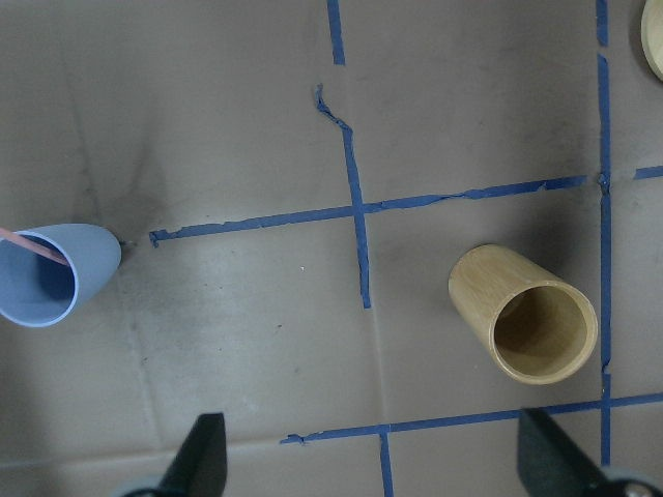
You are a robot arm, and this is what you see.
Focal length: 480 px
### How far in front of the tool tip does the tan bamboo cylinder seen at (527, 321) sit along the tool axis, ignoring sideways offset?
11.2 in ahead.

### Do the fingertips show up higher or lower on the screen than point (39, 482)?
The fingertips are higher in the image.

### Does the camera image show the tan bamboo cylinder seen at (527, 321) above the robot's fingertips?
Yes.

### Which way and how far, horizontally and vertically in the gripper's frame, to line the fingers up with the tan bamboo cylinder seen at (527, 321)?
The gripper should go 6.6 in right and 1.4 in down.

